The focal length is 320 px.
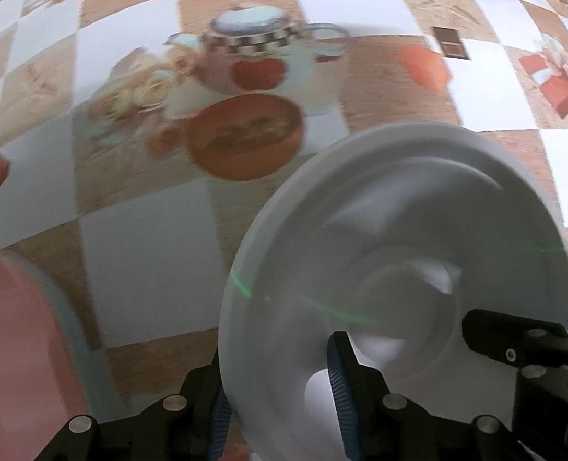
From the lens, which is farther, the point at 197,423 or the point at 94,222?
the point at 94,222

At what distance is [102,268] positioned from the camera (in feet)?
0.517

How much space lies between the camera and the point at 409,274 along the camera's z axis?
142mm

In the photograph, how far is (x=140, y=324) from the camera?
15.6cm

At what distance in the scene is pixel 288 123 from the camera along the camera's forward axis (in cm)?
17.2

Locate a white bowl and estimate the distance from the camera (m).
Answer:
(401,292), 0.143 m

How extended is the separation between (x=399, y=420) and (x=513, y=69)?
271 mm

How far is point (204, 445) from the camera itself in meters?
0.063

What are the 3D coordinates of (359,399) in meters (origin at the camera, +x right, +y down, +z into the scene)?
(0.021, 0.045, 0.077)

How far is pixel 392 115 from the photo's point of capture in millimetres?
176

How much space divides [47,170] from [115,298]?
0.312ft

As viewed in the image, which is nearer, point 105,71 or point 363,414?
point 363,414

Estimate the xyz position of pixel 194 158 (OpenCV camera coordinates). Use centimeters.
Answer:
(-4.8, -4.0, 16.6)

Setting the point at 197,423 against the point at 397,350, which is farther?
the point at 397,350

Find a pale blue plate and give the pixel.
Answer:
(74, 323)

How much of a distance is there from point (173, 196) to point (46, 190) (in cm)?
8.9

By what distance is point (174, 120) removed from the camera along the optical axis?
0.167 metres

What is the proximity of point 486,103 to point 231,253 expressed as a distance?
19.9 centimetres

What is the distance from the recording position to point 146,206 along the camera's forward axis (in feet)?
0.533
